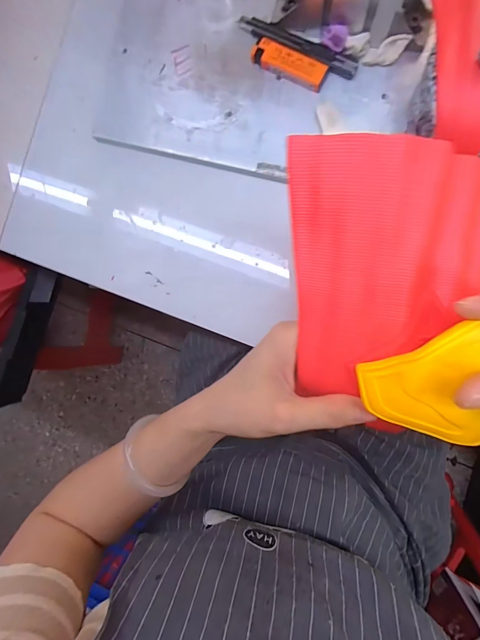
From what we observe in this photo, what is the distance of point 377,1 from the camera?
287mm

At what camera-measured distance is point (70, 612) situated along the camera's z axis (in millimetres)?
214

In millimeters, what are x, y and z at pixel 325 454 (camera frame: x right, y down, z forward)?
(102, 161, 388)

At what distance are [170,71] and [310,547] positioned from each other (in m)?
0.49

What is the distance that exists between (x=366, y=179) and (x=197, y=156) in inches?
9.63

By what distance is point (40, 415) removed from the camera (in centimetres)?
131.3

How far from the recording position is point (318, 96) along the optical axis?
0.34 m

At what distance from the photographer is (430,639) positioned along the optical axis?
0.698 feet

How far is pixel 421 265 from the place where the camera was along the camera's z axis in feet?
0.59

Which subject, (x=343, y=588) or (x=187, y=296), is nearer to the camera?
(x=343, y=588)

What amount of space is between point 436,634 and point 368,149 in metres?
0.31

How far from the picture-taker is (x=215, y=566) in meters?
0.23

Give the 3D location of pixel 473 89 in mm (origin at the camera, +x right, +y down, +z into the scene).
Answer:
(172, -171, 239)

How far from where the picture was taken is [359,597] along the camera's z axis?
0.753ft

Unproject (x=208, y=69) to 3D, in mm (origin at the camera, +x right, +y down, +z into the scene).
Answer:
(-35, -276, 356)

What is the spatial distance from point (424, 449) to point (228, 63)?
0.49m

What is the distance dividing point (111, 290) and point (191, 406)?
208 millimetres

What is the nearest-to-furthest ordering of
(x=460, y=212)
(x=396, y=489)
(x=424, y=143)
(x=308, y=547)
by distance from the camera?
1. (x=424, y=143)
2. (x=460, y=212)
3. (x=308, y=547)
4. (x=396, y=489)

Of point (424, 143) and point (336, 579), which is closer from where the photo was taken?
point (424, 143)

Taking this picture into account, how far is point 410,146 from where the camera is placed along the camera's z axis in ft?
0.53

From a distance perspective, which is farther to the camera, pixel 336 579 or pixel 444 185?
pixel 336 579

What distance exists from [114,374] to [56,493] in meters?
0.99

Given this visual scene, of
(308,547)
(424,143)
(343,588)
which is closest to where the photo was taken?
(424,143)
